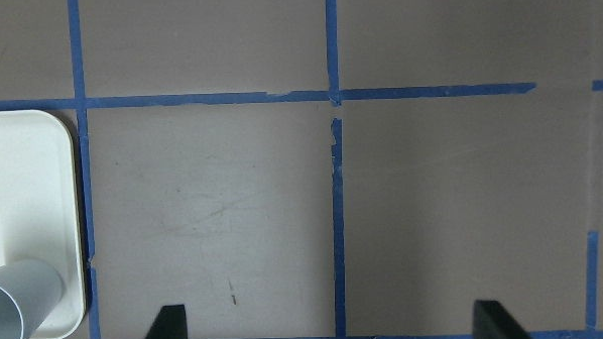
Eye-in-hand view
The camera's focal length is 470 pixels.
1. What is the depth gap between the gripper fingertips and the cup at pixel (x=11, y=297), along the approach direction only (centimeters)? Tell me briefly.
Roughly 20.3cm ahead of the tips.
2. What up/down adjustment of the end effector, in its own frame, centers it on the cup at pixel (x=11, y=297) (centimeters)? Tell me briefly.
Shift 8.8cm down.
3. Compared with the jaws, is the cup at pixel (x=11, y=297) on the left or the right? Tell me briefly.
left
